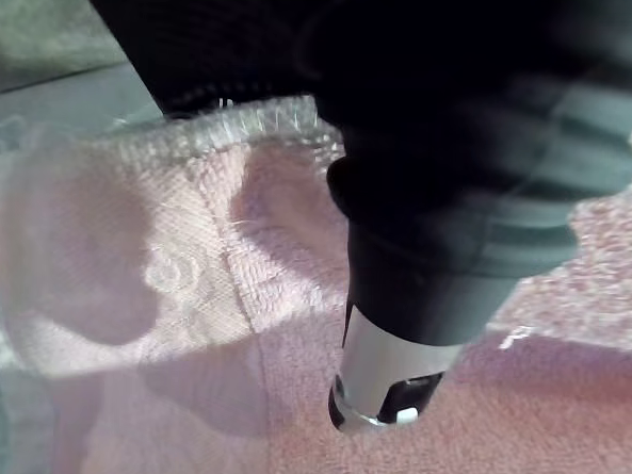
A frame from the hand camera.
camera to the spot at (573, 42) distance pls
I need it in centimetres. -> Roughly 3.4 cm from the viewpoint.
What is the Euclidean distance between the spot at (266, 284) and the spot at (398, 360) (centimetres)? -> Looks like 5.9 cm.
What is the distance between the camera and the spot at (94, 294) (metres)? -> Approximately 0.110 m.
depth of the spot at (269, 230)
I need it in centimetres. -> The depth is 10.4 cm.
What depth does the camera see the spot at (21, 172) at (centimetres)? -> 12.3 cm, roughly.
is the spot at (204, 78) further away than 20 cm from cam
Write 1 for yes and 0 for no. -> 0
